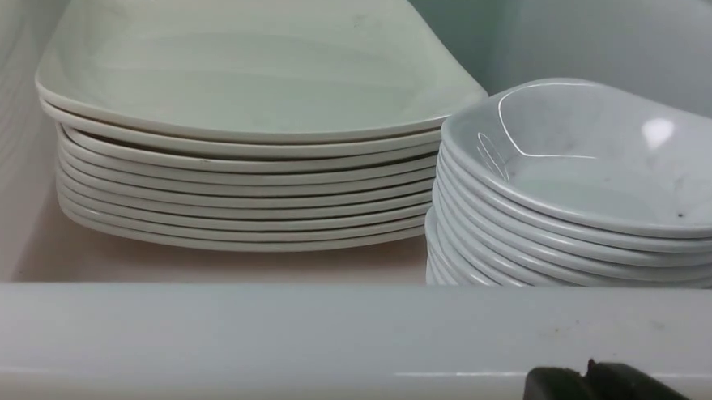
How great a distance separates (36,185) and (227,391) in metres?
0.33

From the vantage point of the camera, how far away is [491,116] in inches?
14.34

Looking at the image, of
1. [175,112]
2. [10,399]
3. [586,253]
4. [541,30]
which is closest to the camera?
[10,399]

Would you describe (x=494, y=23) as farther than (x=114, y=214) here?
Yes

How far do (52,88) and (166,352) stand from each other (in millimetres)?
273

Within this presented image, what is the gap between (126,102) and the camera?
1.392 ft

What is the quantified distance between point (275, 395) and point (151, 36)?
41.9 centimetres

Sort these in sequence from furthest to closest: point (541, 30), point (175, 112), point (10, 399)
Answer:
point (541, 30) > point (175, 112) > point (10, 399)

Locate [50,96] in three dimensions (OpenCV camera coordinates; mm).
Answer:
(-142, -48, 336)

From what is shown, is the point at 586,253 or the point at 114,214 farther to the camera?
the point at 114,214

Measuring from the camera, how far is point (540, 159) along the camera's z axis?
36.5cm

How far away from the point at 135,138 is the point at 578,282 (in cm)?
20.3

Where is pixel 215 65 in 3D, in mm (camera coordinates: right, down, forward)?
(-95, -91, 494)

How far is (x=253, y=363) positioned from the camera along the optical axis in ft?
0.44

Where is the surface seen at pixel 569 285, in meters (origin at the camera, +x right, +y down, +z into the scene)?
(0.079, 0.032, 0.278)

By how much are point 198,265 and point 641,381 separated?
0.31 m

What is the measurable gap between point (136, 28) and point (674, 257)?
1.243 feet

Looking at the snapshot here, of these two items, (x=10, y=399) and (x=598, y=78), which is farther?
(x=598, y=78)

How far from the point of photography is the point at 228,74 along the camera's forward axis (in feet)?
1.60

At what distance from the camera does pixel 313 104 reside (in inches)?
18.23

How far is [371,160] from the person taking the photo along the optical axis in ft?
1.20

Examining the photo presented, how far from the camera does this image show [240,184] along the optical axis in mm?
355

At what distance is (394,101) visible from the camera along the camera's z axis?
455 mm
